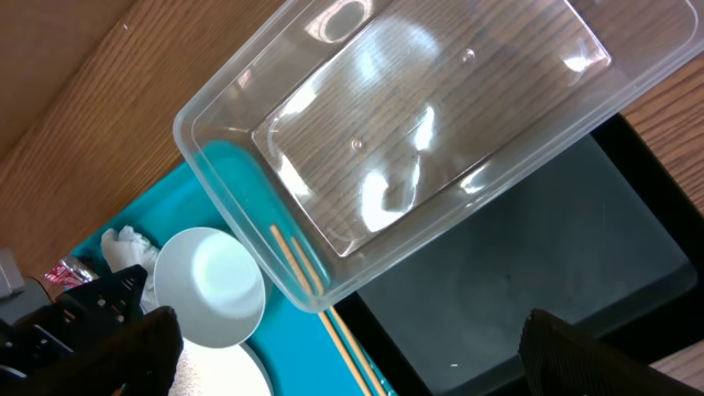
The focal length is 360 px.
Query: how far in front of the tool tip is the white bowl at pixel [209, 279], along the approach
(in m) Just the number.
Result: 0.241
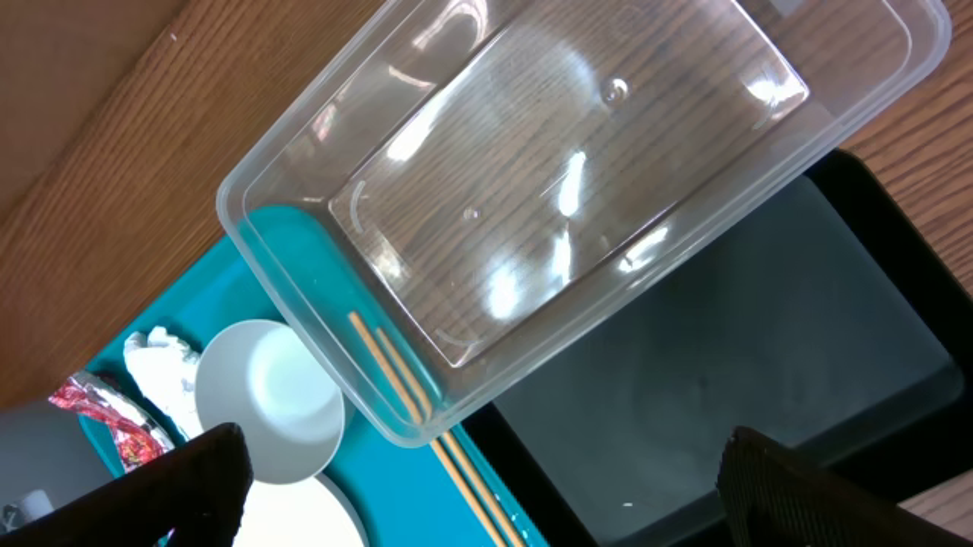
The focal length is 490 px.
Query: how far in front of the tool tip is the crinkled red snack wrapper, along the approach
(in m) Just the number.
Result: 0.241
